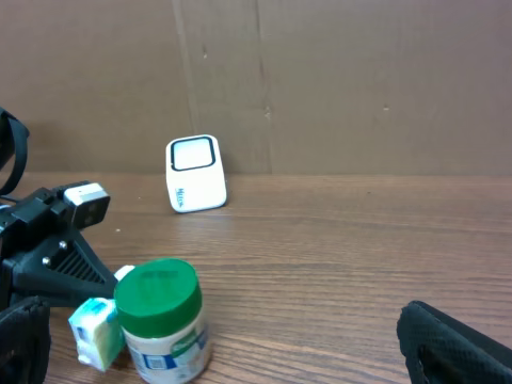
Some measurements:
Along the gripper's pointing direction, the container located at (158, 293) lies ahead of the fingertips by 133 millimeters.
The left/right gap between the gripper fingers and the container located at (158, 293) measures 58 millimeters left.
